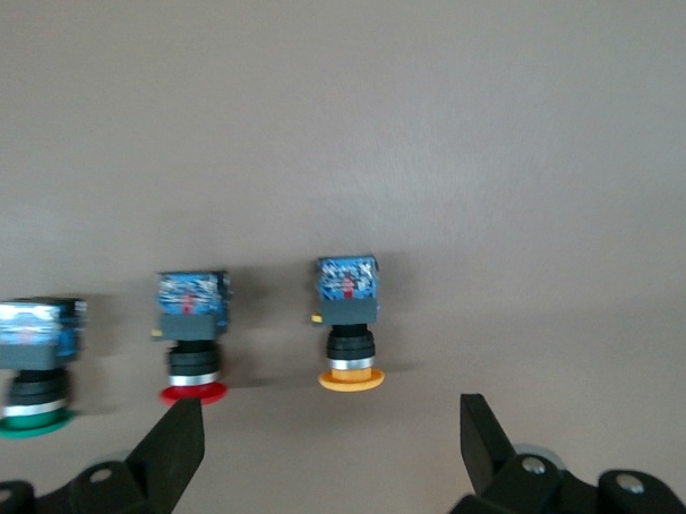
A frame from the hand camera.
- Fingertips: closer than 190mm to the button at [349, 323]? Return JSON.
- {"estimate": true}
